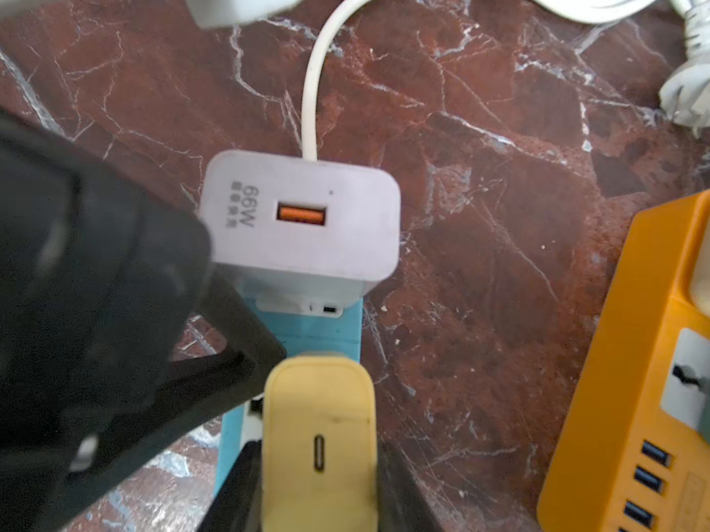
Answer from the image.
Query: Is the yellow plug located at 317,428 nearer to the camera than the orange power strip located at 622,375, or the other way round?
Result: yellow plug
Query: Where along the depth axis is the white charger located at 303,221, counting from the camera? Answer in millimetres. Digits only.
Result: 86
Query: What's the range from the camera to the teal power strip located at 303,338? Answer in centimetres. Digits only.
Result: 12.8
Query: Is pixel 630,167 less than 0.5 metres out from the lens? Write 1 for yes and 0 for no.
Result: 1
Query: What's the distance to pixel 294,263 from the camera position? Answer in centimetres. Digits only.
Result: 8.2
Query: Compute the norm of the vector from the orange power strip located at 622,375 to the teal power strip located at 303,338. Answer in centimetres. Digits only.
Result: 13.5
